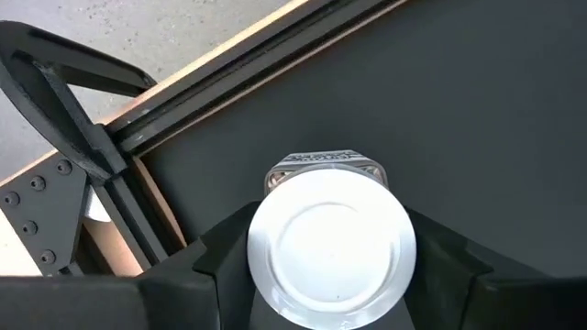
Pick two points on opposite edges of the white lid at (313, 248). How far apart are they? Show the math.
True size ≈ 4.5 cm
Edges: (248, 248), (415, 248)
Apparent size = 415 - 248 = 167 px
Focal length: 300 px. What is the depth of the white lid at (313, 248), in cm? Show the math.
Distance = focal length · true size / apparent size = 300 · 4.5 / 167 = 8.1 cm
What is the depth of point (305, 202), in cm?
8.0
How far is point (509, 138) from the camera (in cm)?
16.9
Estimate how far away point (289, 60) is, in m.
0.165
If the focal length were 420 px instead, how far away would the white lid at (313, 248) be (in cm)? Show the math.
Distance = focal length · true size / apparent size = 420 · 4.5 / 167 = 11.3 cm
